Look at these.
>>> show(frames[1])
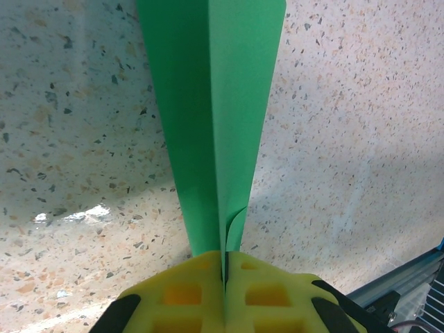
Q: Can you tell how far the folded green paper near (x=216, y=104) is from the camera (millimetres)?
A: Approx. 110 millimetres.
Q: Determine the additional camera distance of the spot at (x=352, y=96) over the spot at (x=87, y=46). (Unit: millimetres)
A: Approx. 91 millimetres.
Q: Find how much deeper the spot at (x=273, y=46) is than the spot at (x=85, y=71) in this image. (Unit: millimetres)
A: Approx. 34 millimetres.
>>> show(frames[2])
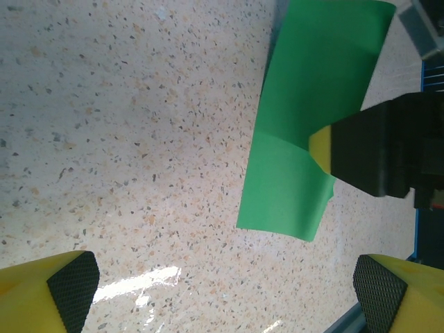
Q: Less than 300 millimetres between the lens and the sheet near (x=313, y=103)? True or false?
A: True.
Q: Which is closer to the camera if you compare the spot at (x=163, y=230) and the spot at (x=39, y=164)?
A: The spot at (x=39, y=164).
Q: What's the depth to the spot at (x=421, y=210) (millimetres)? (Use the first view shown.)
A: Approx. 350 millimetres.
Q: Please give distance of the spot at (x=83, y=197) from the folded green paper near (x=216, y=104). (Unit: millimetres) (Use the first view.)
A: Approx. 63 millimetres.
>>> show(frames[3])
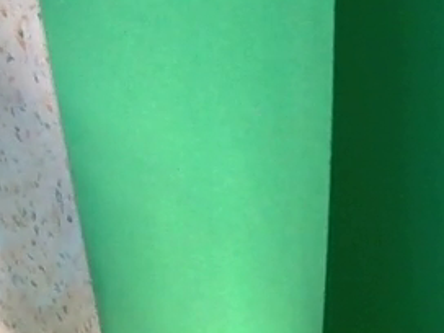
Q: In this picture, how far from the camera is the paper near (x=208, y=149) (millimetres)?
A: Approx. 109 millimetres.
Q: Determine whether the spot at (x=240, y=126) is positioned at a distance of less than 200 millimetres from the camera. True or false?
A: True.
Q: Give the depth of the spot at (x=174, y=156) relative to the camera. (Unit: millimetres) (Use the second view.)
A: Approx. 167 millimetres.
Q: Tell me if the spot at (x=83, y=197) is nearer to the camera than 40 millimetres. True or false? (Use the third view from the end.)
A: False.
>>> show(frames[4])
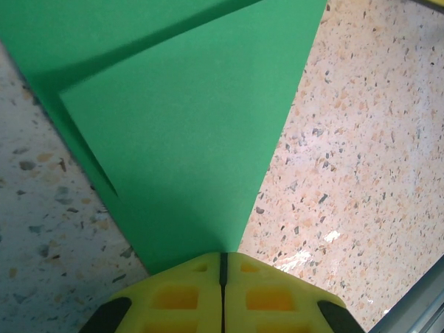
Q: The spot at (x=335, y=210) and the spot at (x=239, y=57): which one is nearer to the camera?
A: The spot at (x=239, y=57).
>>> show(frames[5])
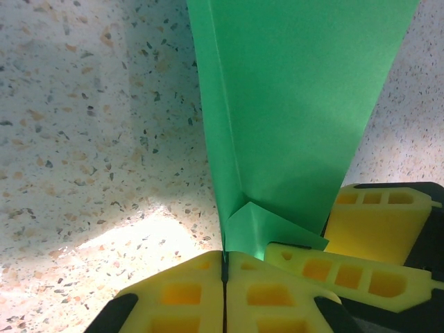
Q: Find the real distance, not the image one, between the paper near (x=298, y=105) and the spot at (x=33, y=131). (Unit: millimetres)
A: Approx. 91 millimetres.
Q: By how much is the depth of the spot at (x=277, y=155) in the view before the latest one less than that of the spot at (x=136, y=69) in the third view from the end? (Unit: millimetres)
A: 20 millimetres.
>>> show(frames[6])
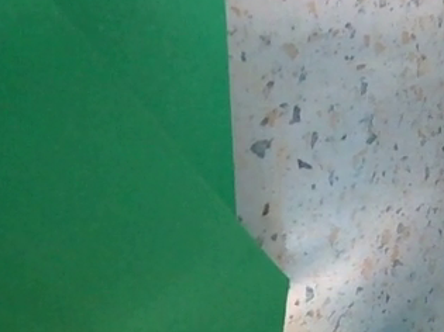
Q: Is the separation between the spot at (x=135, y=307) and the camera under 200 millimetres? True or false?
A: True.
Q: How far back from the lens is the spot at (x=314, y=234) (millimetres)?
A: Approx. 112 millimetres.
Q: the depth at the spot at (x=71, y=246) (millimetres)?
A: Approx. 75 millimetres.
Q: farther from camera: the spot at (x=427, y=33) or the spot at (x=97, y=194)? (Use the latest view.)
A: The spot at (x=427, y=33).
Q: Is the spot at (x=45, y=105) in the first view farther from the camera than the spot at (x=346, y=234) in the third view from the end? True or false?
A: False.
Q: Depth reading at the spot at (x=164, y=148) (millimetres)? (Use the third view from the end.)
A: Approx. 76 millimetres.
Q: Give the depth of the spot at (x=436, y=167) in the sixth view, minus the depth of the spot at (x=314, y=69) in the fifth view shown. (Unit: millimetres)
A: 45 millimetres.
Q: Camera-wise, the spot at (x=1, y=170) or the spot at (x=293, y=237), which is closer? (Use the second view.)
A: The spot at (x=1, y=170).
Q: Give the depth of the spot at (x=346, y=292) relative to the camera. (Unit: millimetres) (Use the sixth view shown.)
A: Approx. 122 millimetres.
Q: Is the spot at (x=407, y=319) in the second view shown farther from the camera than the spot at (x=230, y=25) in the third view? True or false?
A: False.
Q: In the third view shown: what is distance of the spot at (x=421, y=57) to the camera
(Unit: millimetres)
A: Approx. 76 millimetres.
